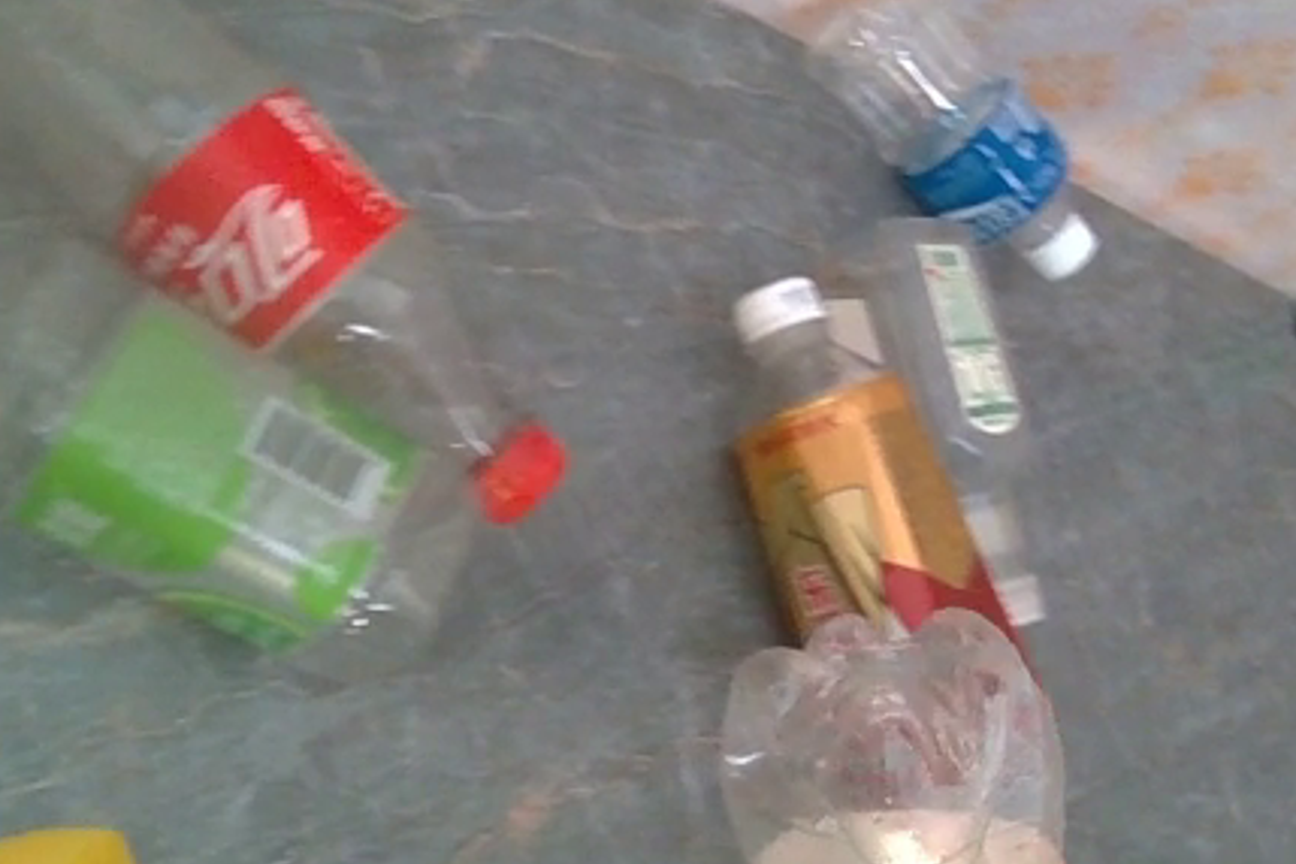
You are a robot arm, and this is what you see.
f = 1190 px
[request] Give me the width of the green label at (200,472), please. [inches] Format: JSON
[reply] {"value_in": 2.9}
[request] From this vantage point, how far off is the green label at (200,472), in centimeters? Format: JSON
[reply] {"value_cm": 26.5}
